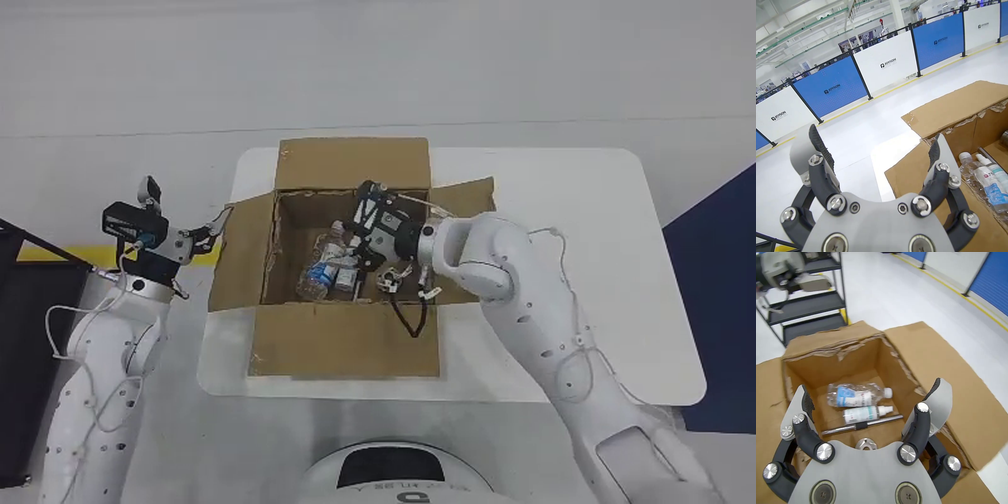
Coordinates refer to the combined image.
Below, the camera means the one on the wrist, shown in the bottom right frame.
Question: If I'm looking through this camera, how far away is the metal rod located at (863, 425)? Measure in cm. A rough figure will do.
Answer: That's 30 cm.

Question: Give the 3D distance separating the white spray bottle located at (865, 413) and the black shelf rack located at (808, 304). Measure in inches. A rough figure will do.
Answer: It's about 56 in.

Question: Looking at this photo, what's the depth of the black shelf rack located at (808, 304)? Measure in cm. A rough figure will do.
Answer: I'd say 122 cm.

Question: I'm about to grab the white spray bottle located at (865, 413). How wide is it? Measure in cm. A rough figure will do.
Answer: I'd estimate 4 cm.

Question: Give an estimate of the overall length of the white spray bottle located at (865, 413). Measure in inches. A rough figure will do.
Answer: It's 5 in long.

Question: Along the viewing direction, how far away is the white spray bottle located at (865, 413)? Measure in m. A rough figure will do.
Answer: Maybe 0.30 m.

